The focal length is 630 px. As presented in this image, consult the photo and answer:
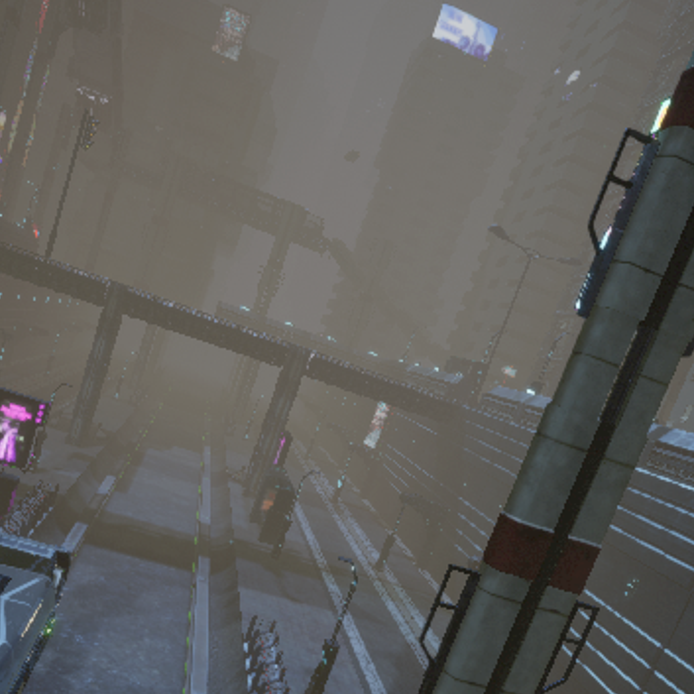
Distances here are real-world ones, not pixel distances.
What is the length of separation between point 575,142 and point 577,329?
29.5 metres

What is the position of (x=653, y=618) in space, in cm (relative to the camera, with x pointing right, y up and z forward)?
(1215, -1092, 2457)

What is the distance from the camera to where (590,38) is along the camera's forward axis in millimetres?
89367

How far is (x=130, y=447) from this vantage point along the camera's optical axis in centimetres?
5044

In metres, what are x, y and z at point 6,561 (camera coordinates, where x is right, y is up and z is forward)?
(-8.92, -5.63, 15.10)

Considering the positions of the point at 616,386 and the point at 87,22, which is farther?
the point at 87,22

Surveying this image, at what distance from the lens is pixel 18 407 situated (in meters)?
26.7

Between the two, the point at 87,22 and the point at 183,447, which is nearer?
the point at 183,447

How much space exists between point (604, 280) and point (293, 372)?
37365mm

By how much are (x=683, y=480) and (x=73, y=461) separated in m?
34.8

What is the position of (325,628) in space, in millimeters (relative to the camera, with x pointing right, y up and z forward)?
(-1013, -13418, 28015)

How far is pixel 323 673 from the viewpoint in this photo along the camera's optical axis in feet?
68.6

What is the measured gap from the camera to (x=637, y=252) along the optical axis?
12.9 meters

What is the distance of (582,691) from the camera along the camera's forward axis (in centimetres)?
2617

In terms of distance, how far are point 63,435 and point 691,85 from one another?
1734 inches

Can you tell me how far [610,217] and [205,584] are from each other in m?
51.3

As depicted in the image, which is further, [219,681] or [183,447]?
[183,447]

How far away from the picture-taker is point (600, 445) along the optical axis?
1280cm

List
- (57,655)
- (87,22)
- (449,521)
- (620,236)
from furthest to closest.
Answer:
(87,22)
(449,521)
(57,655)
(620,236)

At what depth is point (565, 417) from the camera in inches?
502

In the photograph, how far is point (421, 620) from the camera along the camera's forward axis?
33.6 metres

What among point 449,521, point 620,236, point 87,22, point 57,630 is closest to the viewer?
point 620,236

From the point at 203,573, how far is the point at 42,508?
851cm
